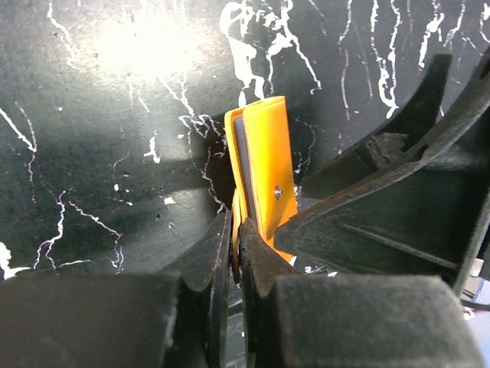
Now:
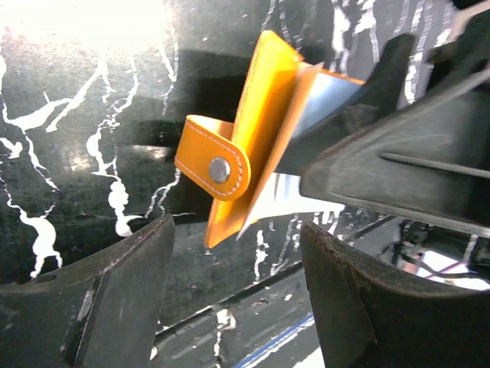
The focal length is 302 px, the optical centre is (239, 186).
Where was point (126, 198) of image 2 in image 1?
[9, 254]
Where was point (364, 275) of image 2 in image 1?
on the gripper
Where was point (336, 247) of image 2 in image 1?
on the gripper
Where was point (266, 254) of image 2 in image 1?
hidden
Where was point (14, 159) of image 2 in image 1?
out of view
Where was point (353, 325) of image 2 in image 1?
on the gripper
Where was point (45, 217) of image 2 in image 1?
out of view
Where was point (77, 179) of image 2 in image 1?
out of view
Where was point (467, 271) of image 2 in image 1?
out of view
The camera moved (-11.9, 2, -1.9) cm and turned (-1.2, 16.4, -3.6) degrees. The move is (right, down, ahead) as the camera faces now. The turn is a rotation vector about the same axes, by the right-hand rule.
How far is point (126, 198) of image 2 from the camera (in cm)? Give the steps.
Match in image 1: (9, 254)
Lens distortion: small
Without the rotation = (9, 254) rotated by (1.2, -16.4, 3.6) degrees = (-176, 247)
Parallax in x = -176 - 126 = -302 px
Pixels from centre = -176 - 239 = -415 px
Depth = (focal length * move right - pixels from centre * move ahead) / parallax = (302 * (-11.9) - (-415) * (-1.9)) / (-302) = (-3593.8 - 788.5) / (-302) = -4382.3 / (-302) = 14.5 cm
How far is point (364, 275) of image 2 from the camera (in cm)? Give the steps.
Match in image 1: it moves with the camera, so can't triangulate
Estimated depth ~ 7.8 cm
